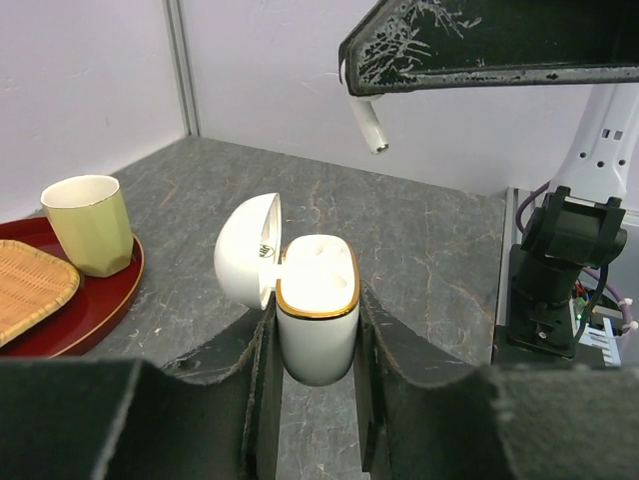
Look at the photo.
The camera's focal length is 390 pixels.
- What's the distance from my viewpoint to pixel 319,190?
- 0.715 m
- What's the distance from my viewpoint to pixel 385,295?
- 0.497 m
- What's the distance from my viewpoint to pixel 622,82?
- 0.101 m
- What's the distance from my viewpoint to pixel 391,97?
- 0.734 m
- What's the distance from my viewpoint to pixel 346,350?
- 0.106 m
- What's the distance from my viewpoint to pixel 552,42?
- 0.103 m
